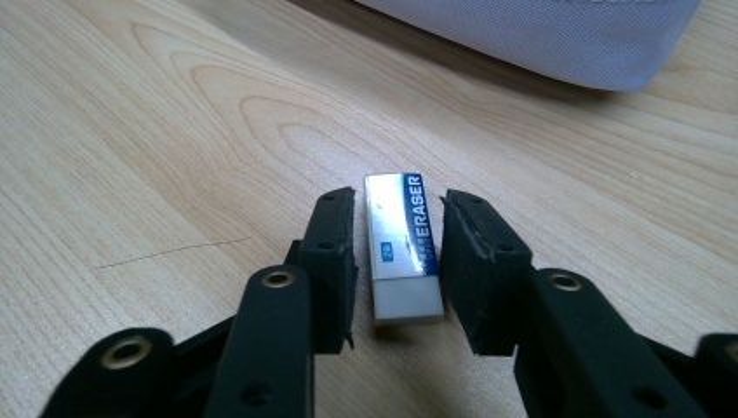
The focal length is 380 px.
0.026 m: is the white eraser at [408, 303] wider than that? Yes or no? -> no
